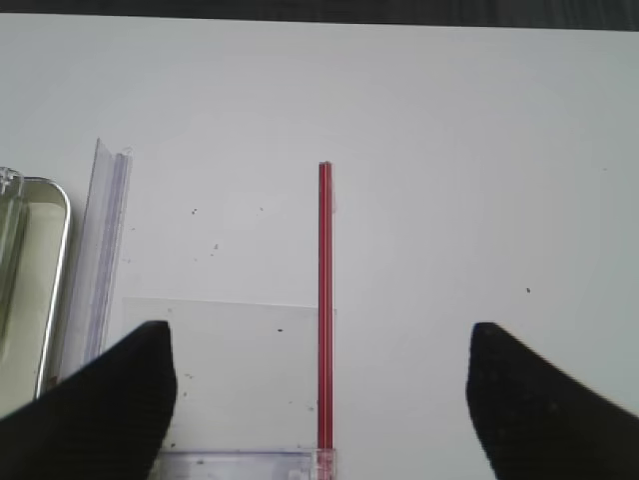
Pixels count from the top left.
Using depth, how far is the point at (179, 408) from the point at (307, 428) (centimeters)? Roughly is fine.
9 centimeters.
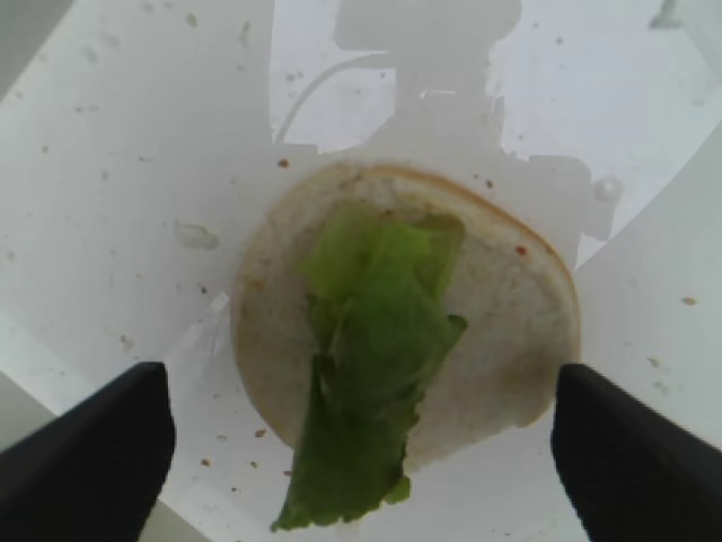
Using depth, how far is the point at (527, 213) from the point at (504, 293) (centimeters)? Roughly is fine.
2 centimeters.
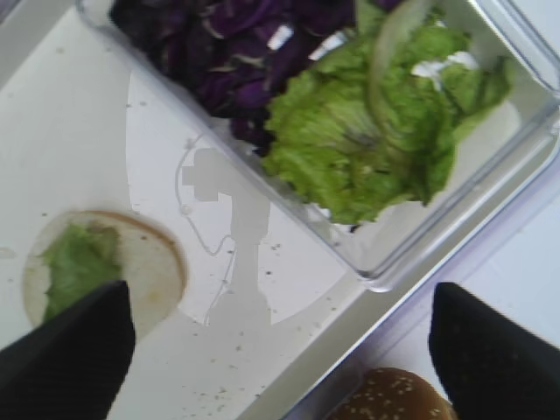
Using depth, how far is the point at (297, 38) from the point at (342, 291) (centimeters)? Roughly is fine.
15 centimeters.
